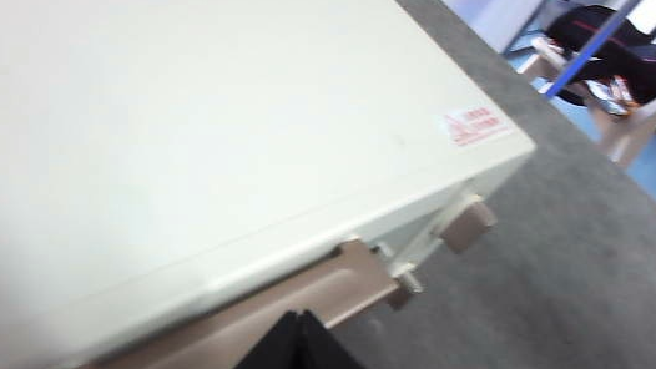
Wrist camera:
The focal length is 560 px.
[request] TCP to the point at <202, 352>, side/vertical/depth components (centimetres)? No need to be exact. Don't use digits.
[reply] Left: three centimetres, down: three centimetres, forward: five centimetres
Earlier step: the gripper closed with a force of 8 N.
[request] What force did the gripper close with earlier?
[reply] It closed with a force of 8 N.
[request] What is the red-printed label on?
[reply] On the white appliance-like box.
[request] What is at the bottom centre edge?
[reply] It's the dark tip of what looks like the gripper.
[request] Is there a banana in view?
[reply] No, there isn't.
